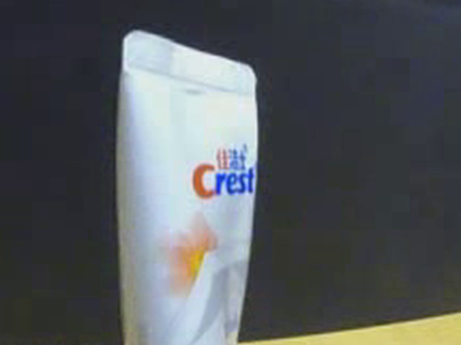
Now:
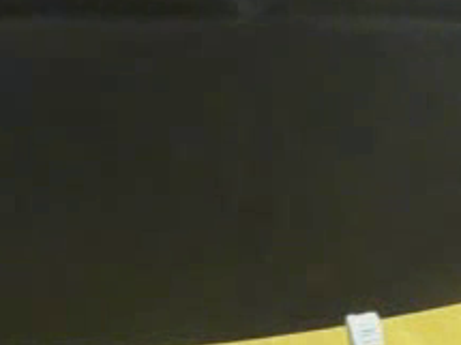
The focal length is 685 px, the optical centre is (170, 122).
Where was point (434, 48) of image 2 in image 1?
[324, 12]
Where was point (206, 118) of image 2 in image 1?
[10, 68]
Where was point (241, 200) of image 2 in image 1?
[48, 180]
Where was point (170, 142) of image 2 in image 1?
out of view
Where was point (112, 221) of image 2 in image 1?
out of view
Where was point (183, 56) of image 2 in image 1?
out of view
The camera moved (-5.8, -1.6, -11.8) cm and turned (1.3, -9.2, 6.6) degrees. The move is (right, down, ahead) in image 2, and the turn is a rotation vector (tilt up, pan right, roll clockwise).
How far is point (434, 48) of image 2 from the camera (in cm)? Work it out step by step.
In image 1: (324, 12)
Lens distortion: too large to triangulate
Depth ≈ 51.5 cm
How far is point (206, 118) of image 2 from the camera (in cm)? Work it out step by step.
In image 1: (10, 68)
Lens distortion: too large to triangulate
Depth ≈ 50.0 cm
